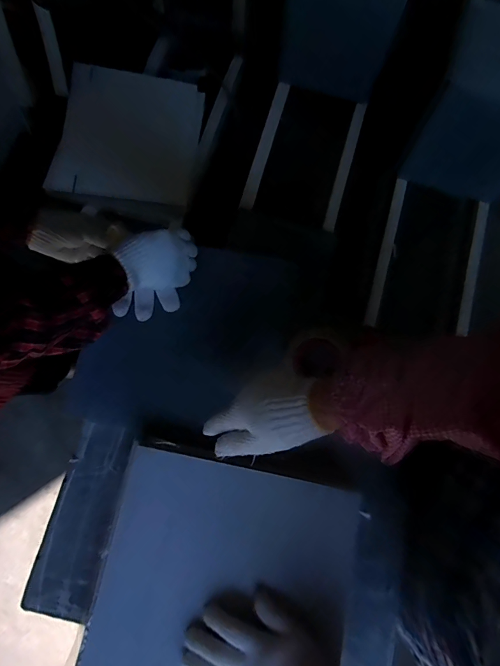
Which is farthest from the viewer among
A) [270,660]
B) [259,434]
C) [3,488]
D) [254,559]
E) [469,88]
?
[3,488]

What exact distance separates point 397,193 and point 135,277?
1.013 metres

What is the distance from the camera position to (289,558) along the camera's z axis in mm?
480

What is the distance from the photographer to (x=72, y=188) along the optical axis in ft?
3.615

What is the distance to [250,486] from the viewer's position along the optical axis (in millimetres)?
515

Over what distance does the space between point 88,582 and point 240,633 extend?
21.6 cm

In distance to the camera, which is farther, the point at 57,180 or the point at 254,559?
the point at 57,180

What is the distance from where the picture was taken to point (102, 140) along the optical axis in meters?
1.131

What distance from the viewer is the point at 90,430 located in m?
0.544

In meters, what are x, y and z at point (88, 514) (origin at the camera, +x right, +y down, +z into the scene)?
(-0.223, 0.251, 0.513)

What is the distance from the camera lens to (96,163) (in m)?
1.126

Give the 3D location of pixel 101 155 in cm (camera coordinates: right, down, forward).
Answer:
(-45.4, -54.3, 112.8)

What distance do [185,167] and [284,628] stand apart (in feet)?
3.808

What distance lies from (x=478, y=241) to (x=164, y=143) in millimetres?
1032

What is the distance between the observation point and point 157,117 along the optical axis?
117.4cm

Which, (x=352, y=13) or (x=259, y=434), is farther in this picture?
(x=352, y=13)

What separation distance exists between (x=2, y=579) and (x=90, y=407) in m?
0.890

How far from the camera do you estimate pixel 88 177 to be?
111.7 cm

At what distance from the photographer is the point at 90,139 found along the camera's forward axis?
1.127 metres

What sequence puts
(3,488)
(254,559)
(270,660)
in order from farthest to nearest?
1. (3,488)
2. (254,559)
3. (270,660)

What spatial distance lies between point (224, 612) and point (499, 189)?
1.629m

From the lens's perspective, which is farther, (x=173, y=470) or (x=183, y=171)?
(x=183, y=171)

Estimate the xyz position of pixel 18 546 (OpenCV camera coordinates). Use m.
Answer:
(-0.666, 0.617, 1.067)
